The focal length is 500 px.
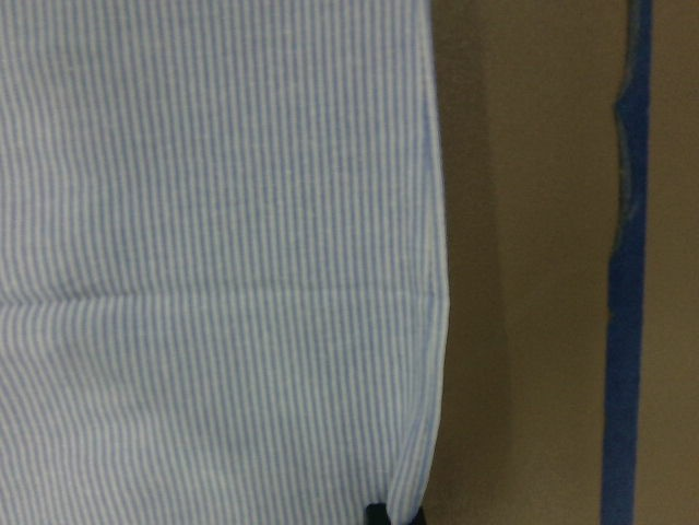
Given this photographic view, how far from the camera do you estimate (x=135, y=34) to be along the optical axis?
0.131 m

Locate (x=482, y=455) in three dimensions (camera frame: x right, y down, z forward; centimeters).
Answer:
(3.9, 5.8, 15.1)

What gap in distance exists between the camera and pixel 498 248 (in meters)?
0.141

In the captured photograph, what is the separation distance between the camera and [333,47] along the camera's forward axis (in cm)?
13.2

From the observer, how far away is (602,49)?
0.133 m

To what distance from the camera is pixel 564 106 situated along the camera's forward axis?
13.5 cm

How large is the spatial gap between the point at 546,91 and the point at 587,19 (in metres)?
0.021

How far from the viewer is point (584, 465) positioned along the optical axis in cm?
15.2

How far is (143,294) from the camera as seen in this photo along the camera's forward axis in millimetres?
142

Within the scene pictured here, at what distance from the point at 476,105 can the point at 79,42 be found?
0.346ft

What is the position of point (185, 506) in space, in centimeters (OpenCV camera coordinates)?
(-4.9, 7.3, 15.0)

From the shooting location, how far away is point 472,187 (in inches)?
5.45

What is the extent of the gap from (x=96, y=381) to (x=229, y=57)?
97 mm

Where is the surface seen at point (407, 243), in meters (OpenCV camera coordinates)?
(0.016, -0.005, 0.140)

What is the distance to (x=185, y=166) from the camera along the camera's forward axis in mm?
137

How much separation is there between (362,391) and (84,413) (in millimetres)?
81

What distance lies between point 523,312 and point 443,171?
4.6cm

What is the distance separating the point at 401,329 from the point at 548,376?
0.151 feet
